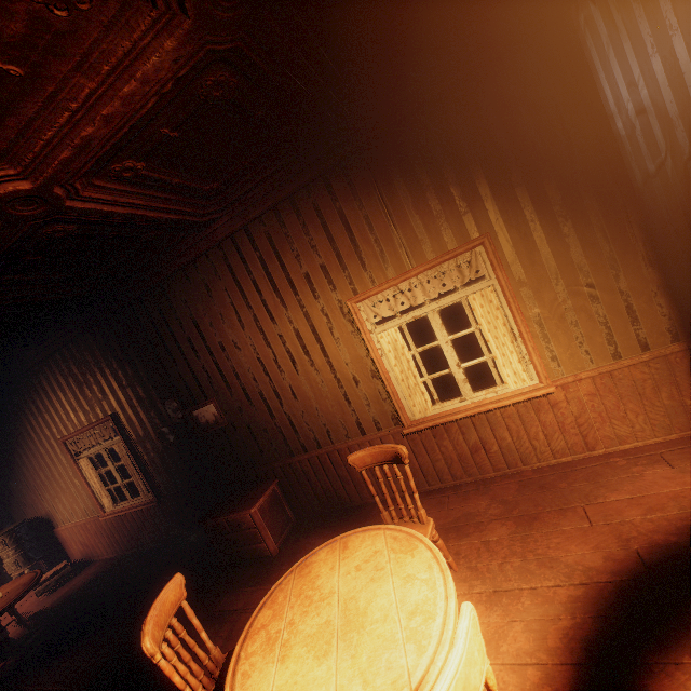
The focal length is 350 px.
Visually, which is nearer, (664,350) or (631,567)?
(631,567)

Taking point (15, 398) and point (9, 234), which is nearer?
point (9, 234)

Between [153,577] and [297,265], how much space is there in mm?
5074

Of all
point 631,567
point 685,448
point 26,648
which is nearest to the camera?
point 631,567

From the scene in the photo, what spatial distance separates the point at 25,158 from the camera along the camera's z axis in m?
1.99

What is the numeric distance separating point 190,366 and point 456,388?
287 inches

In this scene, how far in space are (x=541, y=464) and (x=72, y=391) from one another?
7002mm

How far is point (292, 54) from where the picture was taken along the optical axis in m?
2.15

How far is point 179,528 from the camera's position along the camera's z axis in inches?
227

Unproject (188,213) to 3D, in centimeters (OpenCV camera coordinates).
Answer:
(-161, -136, 354)

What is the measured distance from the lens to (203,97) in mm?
2156

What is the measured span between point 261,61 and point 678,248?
3237 mm

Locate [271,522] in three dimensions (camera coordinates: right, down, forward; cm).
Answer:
(-96, 229, 448)

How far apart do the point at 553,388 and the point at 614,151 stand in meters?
2.08

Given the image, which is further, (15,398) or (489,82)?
(15,398)

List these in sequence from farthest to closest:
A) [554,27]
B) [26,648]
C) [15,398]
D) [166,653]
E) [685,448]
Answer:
[15,398] > [26,648] > [685,448] > [554,27] > [166,653]

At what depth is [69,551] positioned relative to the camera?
23.1 ft

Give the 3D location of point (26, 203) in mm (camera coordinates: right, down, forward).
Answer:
(-2163, -962, 2342)

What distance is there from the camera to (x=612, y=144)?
2852 mm

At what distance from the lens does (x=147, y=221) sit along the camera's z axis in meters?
3.33

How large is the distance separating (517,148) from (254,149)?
231cm

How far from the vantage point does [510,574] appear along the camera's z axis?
2666 millimetres

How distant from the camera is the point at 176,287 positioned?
4.60 m
